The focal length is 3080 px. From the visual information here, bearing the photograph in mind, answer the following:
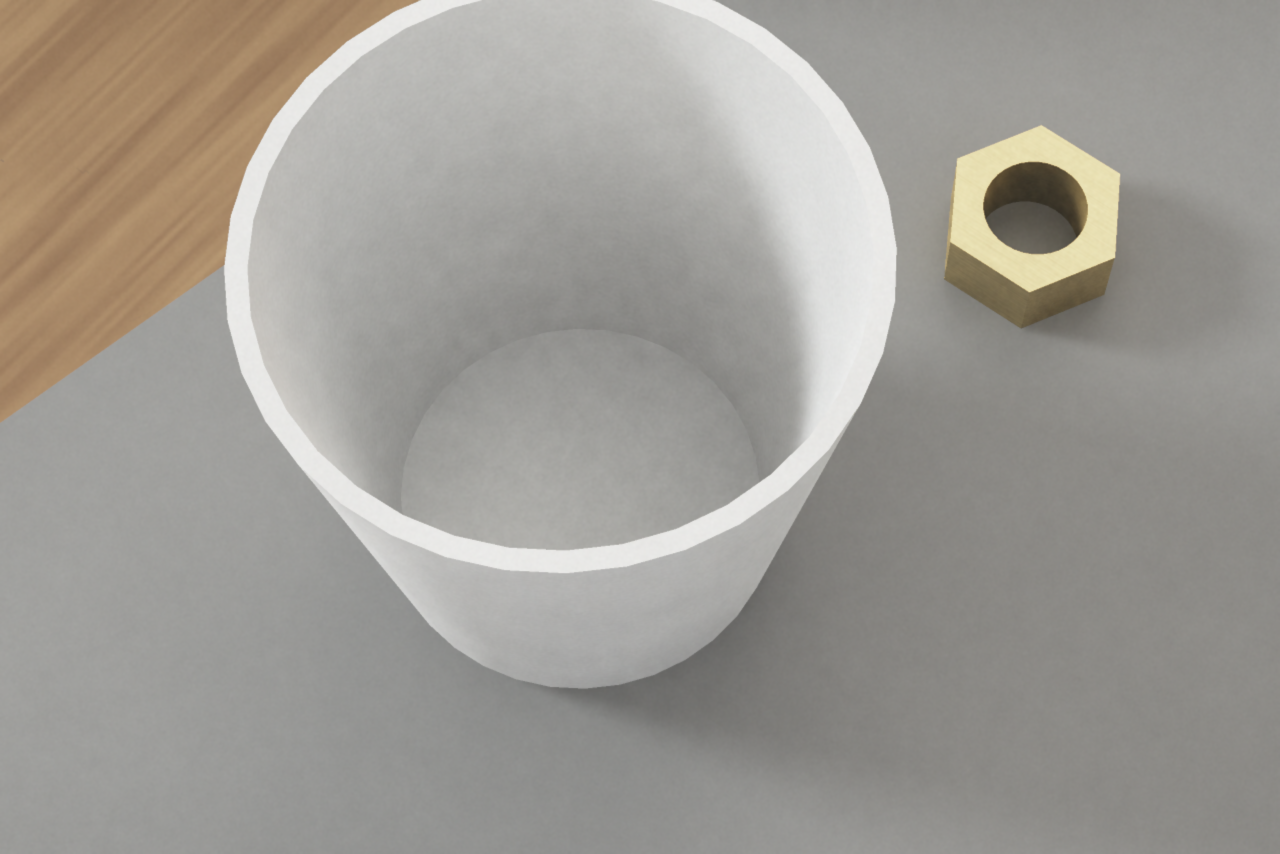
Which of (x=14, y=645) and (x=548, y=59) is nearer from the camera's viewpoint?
(x=548, y=59)

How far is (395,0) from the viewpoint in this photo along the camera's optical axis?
0.516 metres

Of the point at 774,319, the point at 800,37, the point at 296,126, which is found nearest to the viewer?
the point at 296,126

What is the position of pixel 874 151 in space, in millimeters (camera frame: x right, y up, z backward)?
(38, 45, -503)

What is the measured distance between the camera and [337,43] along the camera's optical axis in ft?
1.684

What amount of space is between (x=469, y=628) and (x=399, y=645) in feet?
0.118

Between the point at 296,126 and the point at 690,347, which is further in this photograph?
the point at 690,347

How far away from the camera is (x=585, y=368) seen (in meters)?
0.484

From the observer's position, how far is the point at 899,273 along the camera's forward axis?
19.45 inches

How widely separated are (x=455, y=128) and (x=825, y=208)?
0.056 m

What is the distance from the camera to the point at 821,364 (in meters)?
0.432

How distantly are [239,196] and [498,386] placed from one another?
8.6 centimetres

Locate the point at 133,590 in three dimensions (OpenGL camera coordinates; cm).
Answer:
(-7.8, -2.5, -47.4)

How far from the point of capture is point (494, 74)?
431mm

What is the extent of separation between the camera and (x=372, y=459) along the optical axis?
18.09 inches

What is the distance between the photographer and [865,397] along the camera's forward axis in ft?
1.593

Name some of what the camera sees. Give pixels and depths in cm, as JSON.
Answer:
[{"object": "nut", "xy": [1047, 183], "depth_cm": 49.2}]

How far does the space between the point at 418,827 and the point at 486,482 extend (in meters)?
0.055
